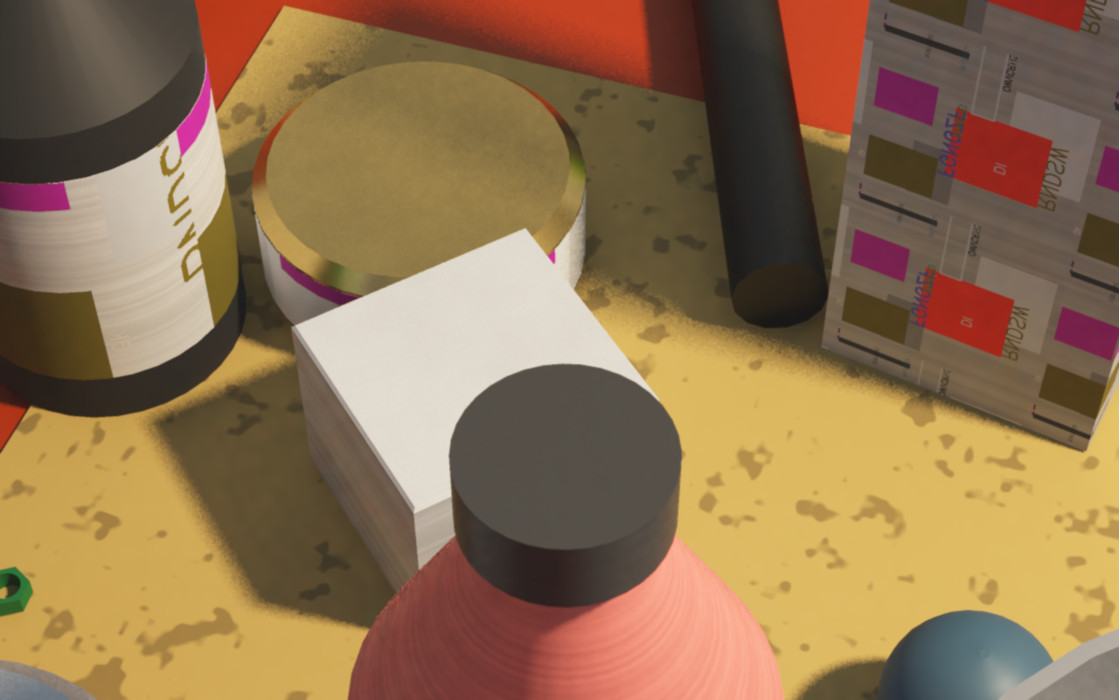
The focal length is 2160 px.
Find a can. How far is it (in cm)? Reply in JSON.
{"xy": [411, 182], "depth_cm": 54.2}
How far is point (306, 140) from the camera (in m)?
0.552
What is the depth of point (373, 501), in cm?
48.7
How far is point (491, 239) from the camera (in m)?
0.530
